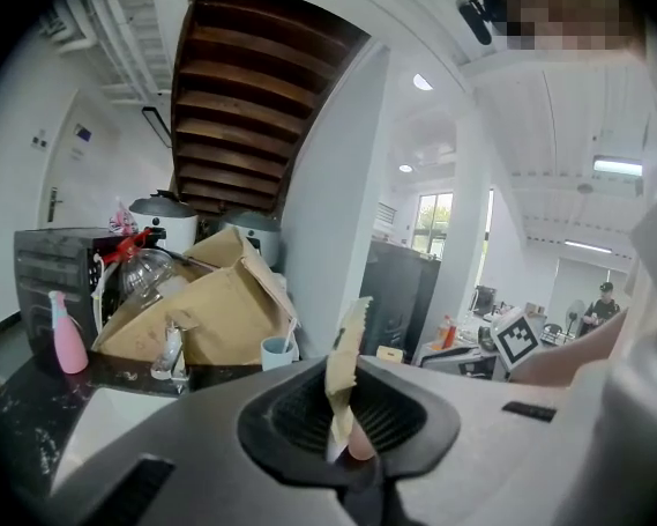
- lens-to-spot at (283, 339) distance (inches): 16.9
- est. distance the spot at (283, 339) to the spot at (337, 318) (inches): 17.7
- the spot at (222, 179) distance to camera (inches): 69.6
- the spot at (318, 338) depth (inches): 39.4
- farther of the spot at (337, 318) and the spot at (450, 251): spot at (450, 251)
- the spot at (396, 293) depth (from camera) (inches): 41.9
